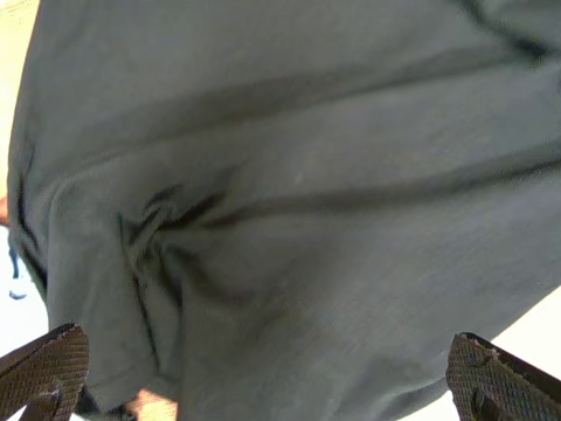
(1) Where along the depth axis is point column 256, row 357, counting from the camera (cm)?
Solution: 27.9
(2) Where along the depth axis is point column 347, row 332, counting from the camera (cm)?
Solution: 27.4
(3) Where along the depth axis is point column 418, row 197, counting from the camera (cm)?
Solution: 25.1
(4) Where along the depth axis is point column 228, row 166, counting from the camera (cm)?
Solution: 24.7
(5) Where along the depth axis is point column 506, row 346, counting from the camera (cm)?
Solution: 27.6
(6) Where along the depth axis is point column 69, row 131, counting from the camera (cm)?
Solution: 24.1
